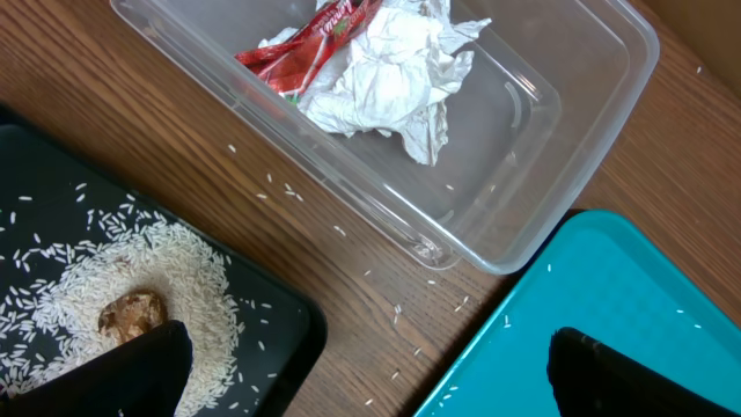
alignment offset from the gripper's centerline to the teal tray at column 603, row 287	19.7 centimeters right; 12.6 centimeters down
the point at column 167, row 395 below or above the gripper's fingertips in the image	Below
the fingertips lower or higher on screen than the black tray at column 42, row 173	Lower
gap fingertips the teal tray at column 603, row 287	29.7 centimeters
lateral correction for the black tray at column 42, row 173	Left
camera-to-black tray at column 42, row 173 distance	24.9 centimeters
